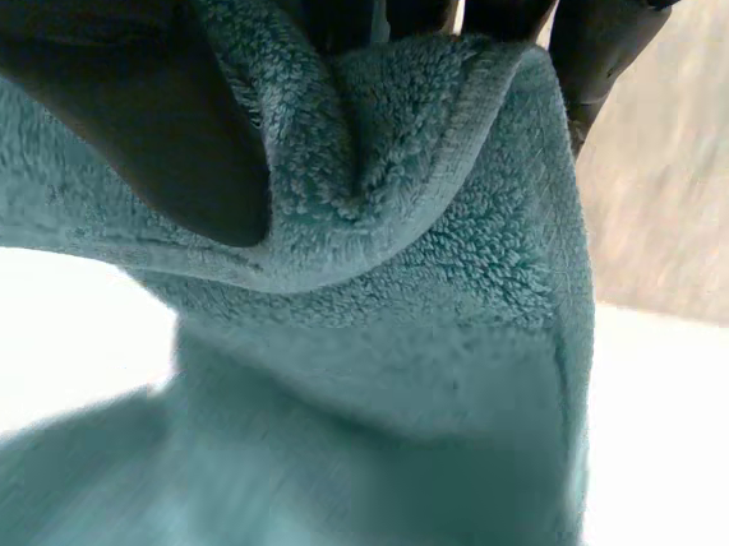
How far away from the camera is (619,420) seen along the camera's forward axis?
25.9 centimetres

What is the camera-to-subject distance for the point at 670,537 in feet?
0.620

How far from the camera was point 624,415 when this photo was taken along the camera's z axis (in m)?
0.264

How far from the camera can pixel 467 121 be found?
0.281 feet

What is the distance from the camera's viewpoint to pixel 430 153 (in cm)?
8.7

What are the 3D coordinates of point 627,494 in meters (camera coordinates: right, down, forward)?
(0.108, 0.091, 0.210)

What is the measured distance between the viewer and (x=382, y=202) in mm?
89

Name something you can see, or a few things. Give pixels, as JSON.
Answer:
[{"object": "towel", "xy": [453, 292]}]

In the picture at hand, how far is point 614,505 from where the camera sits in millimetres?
204

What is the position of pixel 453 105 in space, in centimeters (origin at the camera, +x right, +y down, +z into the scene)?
(1.5, -2.9, 8.5)

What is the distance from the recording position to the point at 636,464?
0.227 m
